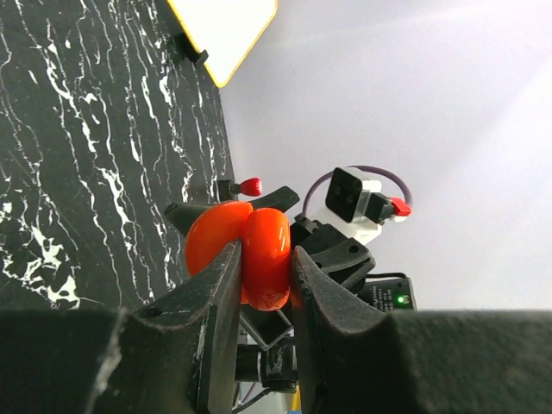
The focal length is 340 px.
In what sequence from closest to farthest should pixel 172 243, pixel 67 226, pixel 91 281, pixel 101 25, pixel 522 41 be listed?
pixel 67 226
pixel 91 281
pixel 101 25
pixel 172 243
pixel 522 41

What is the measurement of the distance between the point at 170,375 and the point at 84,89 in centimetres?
33.8

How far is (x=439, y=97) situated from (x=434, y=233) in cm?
28.4

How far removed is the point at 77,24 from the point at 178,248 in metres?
0.28

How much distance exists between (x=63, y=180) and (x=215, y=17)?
383mm

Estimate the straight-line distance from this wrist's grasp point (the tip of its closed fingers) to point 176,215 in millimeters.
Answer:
125

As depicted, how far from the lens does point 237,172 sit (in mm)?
754

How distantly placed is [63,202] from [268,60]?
21.26 inches

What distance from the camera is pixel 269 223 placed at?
13.7 centimetres

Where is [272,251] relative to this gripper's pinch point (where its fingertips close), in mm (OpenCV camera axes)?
(3, -3, -18)

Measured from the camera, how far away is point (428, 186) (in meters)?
0.70

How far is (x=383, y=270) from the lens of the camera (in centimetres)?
78.1

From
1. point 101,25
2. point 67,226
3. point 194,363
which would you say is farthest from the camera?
point 101,25

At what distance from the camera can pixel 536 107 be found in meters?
0.62

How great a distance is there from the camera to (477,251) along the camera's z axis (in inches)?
28.53

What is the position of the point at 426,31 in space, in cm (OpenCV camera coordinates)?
(29.6, -33.6, 63.2)

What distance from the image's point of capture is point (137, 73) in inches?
16.09

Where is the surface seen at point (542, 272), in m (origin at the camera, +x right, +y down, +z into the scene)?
(0.580, 0.136, 0.711)

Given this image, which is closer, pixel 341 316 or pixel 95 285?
pixel 341 316

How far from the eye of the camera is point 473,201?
695 mm

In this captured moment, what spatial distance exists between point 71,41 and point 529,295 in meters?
0.93

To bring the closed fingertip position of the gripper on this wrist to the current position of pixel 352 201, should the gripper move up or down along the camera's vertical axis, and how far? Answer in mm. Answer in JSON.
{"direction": "up", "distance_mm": 26}

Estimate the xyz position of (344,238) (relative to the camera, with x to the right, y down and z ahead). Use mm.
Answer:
(59, 23, 267)

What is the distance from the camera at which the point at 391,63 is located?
25.91 inches

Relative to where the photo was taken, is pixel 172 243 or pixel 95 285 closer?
pixel 95 285

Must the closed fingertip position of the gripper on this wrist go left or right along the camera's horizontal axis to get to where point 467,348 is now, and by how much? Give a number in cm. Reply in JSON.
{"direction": "right", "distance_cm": 2.0}

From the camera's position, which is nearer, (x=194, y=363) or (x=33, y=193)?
(x=194, y=363)
